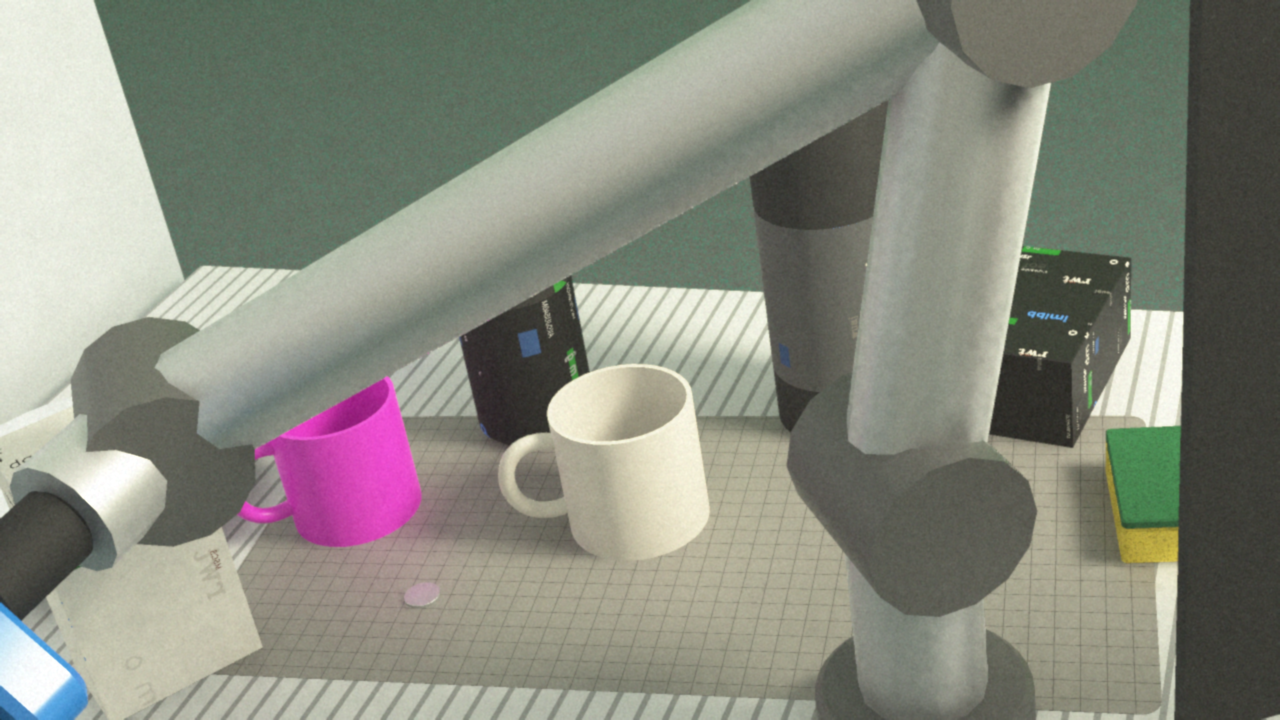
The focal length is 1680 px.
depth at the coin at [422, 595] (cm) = 99.9
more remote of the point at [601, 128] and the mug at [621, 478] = mug at [621, 478]
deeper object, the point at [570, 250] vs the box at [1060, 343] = box at [1060, 343]
